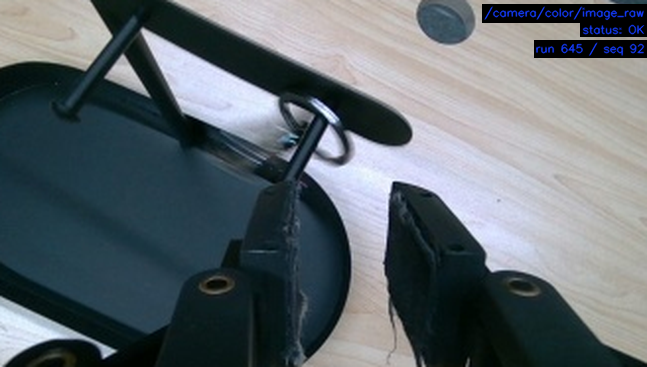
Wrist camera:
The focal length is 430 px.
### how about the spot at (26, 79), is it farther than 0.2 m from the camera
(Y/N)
Y.

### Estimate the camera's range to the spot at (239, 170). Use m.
0.314 m.

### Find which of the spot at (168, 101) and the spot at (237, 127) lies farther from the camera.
The spot at (237, 127).

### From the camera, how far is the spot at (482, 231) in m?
0.327 m.

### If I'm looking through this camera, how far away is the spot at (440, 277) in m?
0.077 m.

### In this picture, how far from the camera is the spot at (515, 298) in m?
0.070 m.

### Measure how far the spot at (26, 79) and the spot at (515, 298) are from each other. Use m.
0.348 m.

